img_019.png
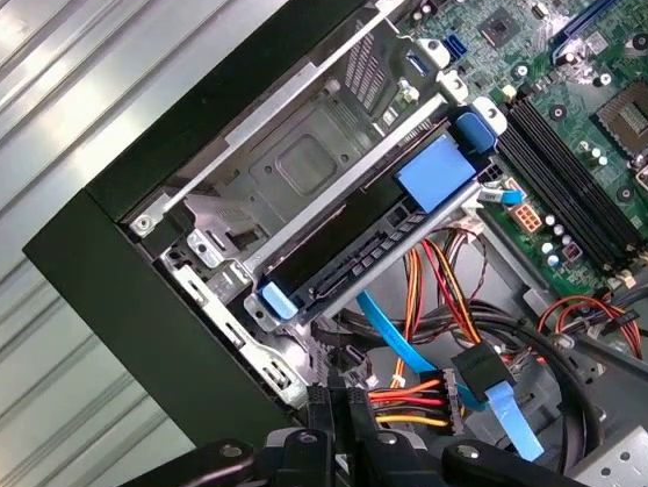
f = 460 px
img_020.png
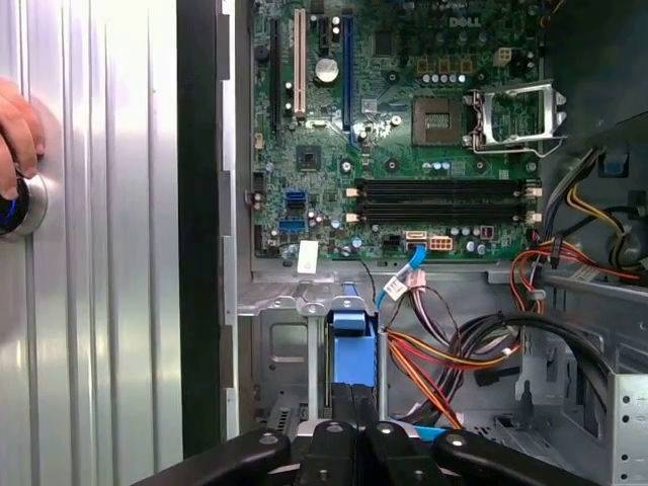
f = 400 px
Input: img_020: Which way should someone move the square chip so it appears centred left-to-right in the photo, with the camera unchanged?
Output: left
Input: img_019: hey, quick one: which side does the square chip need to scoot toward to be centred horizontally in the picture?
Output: left
